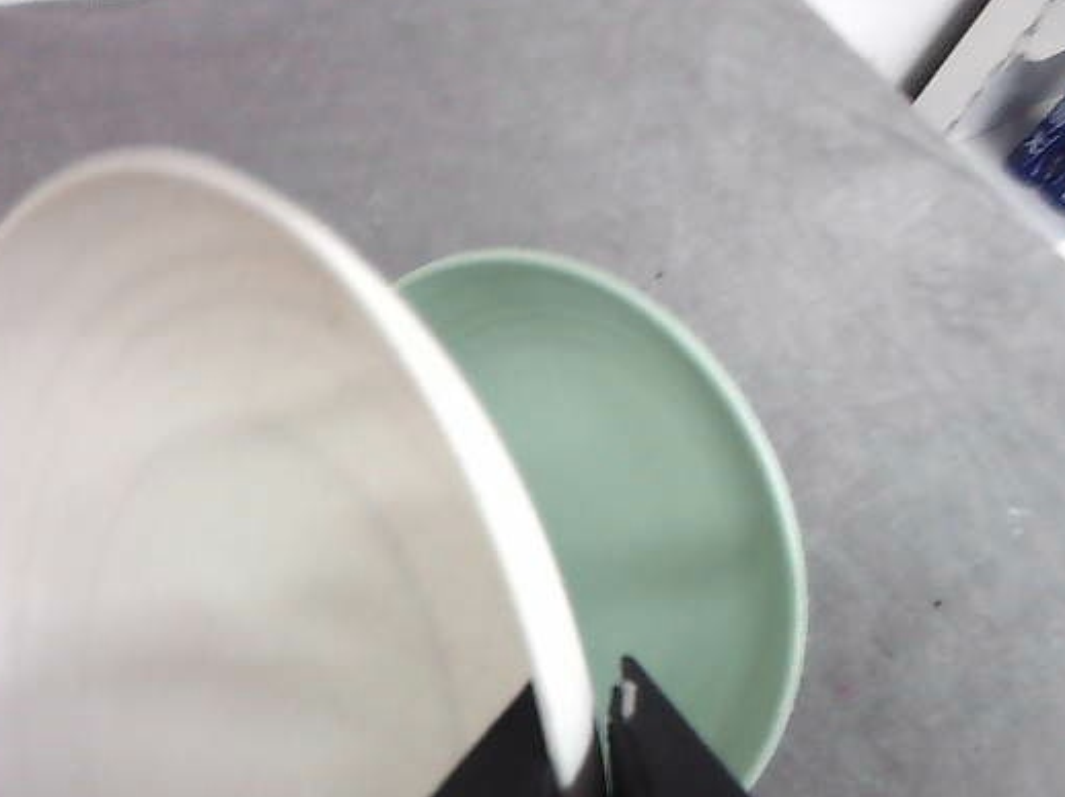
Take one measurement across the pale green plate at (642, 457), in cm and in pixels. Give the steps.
True size ≈ 16.2 cm
Edges: (530, 253), (769, 754)
Size in pixels = √((769 − 530)² + (754 − 253)²) = 555 px
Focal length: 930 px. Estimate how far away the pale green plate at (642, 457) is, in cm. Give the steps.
Distance from the camera = focal length × true size ÷ size in pixels = 930 × 16.2 ÷ 555 = 27.1 cm
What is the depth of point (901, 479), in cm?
55.4
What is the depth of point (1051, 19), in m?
1.308
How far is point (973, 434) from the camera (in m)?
0.602
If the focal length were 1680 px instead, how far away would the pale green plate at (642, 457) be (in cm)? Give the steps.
Distance from the camera = focal length × true size ÷ size in pixels = 1680 × 16.2 ÷ 555 = 49.0 cm
